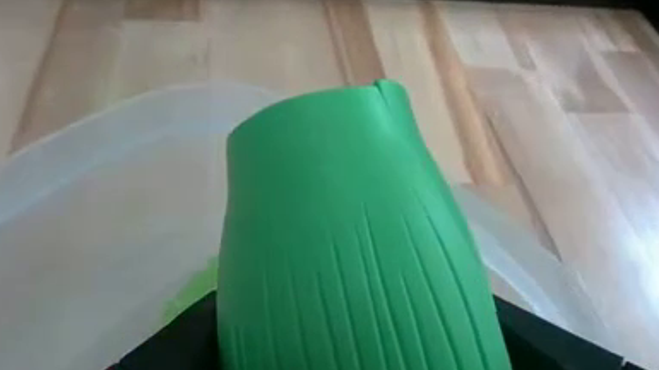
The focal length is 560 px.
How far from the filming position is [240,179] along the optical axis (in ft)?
0.302

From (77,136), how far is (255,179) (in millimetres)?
169

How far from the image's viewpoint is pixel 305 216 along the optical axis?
80mm

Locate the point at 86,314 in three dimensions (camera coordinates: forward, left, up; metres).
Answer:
(0.172, 0.077, -0.041)

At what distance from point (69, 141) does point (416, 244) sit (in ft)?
0.631

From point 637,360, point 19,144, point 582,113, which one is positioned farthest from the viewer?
point 582,113

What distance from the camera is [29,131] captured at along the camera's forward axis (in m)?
0.227

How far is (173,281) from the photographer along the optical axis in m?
0.185

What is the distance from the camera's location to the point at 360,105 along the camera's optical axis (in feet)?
0.305

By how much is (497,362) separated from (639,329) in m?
0.158

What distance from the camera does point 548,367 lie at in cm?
7.7

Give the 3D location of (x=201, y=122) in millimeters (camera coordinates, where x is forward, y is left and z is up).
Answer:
(243, 56, 27)

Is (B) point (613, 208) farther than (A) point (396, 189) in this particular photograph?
Yes

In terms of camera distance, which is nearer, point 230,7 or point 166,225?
point 166,225

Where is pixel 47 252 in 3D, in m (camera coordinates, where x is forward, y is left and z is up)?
(0.188, 0.098, -0.023)

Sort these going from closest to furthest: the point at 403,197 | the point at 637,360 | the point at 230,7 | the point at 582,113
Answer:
1. the point at 403,197
2. the point at 637,360
3. the point at 582,113
4. the point at 230,7

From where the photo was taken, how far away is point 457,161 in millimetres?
248

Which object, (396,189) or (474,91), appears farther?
(474,91)

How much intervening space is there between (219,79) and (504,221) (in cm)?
14.4

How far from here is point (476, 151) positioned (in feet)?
0.835

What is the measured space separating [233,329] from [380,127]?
0.128 ft

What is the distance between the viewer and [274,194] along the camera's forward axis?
0.084 metres
